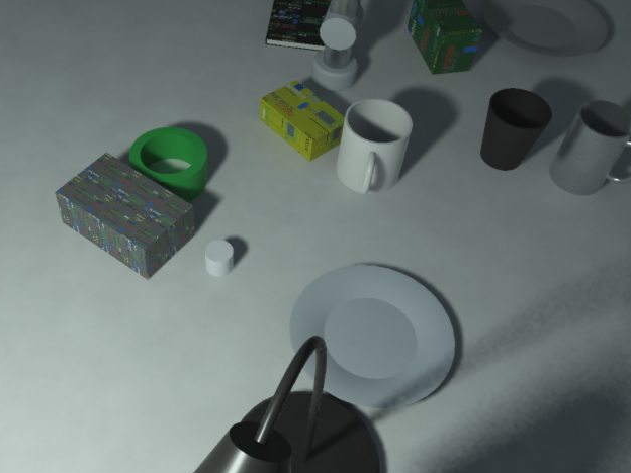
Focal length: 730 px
The distance between the lens and the cap at column 218, row 258 is 89.3 centimetres.
In camera coordinates, the cup at column 508, row 138 has a depth of 102.7 centimetres.
From the camera's viewpoint, the farther of the plate at column 374, row 336 and the box at column 302, row 119 is the box.
Looking at the point at column 320, row 81 and the point at column 190, row 134, the camera sits closer to the point at column 190, row 134.
The camera sees the point at column 139, row 347 at a depth of 84.0 centimetres.
Of the point at column 358, row 364 and the point at column 477, row 208, the more remote from the camera is the point at column 477, row 208.
Of the point at column 207, row 251 and the point at column 343, row 76, the more distant from the viewpoint is the point at column 343, row 76.
